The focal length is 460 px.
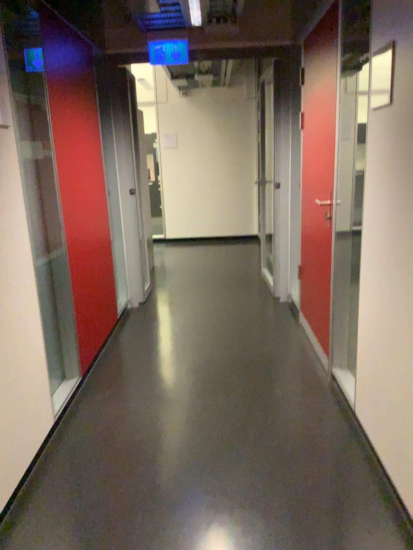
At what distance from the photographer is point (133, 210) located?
4.43 meters

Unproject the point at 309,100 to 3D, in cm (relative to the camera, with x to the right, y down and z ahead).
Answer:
(66, -107, 291)

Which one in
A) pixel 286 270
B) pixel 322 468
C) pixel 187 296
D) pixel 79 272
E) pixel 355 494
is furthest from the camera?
pixel 187 296

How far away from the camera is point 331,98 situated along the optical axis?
2.62 metres

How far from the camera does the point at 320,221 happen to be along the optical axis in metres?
2.97

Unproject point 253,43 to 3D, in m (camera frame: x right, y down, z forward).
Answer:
(0.39, -1.82, 3.69)

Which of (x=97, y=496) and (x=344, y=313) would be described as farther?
(x=344, y=313)

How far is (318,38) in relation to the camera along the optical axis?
2645 mm

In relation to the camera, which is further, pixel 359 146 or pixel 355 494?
pixel 359 146

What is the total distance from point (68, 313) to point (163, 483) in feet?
3.78

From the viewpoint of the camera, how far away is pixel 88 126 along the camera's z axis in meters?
3.04

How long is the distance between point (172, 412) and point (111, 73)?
9.30ft

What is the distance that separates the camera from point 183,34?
369 cm

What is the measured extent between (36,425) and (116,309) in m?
1.93

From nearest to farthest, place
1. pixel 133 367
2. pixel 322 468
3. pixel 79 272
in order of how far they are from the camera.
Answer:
pixel 322 468 → pixel 79 272 → pixel 133 367

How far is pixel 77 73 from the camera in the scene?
287 centimetres

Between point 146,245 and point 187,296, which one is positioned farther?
point 146,245

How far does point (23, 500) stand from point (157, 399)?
89 centimetres

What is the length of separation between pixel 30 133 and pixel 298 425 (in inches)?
78.7

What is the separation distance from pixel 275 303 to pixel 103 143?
2060mm

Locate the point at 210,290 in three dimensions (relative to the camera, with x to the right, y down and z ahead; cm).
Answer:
(5, 22, 473)

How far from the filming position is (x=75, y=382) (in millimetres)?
2729

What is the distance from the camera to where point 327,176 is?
2854mm
